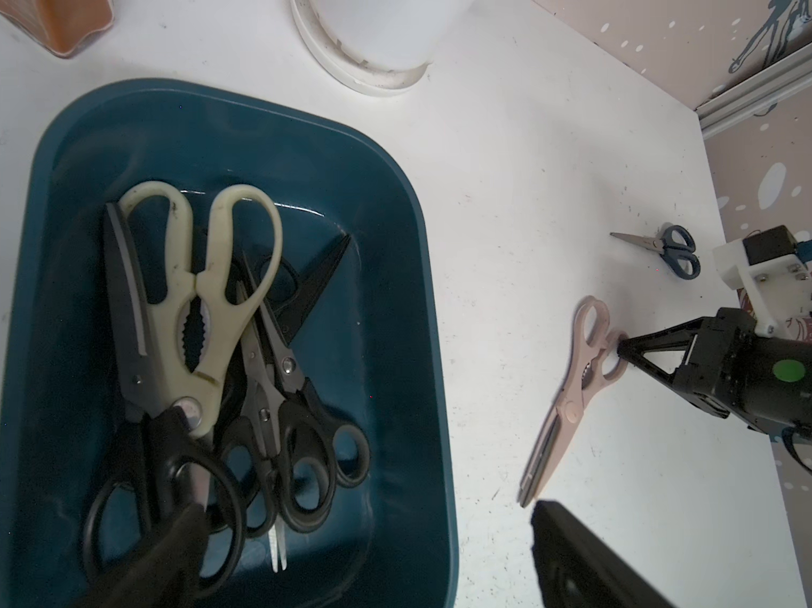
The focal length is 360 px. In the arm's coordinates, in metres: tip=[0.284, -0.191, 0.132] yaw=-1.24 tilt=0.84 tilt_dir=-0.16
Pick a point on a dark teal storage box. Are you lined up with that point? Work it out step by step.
Dark teal storage box: at (367, 582)
Going straight down, the gripper lands at: (286, 469)
Gap right in the image ≈ 0.053 m
Gap up in the image ≈ -0.059 m
Image right, in the arm's axes = (cos(yaw), sin(yaw)) = (cos(-1.24), sin(-1.24)) = (0.325, -0.946)
Image up, in the arm's axes = (-sin(yaw), cos(yaw)) = (0.946, 0.325)
Move = gap right × image right + gap up × image up = 0.053 × (0.325, -0.946) + (-0.059) × (0.946, 0.325) = (-0.039, -0.069) m
Target = tip + move = (0.284, -0.191) + (-0.039, -0.069) = (0.245, -0.260) m
Distance to move = √((-0.039)² + (-0.069)²) = 0.079 m
Lined up (within 0.02 m)? 0.079 ≥ 0.02, so no
